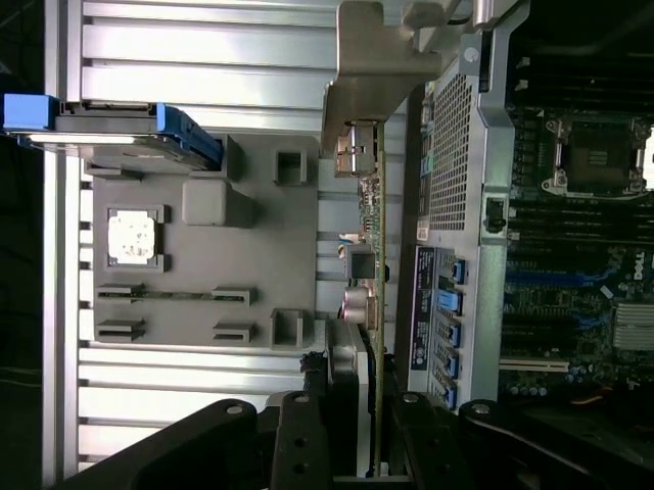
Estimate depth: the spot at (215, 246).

Approximately 39.4 cm.

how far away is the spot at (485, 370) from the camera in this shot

Approximately 23.3 cm.

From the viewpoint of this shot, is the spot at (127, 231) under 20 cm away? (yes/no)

No.

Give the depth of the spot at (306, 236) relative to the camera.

Approximately 39.4 cm.

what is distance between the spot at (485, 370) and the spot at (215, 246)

Approximately 26.8 cm.

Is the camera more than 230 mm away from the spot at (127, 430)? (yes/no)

Yes.

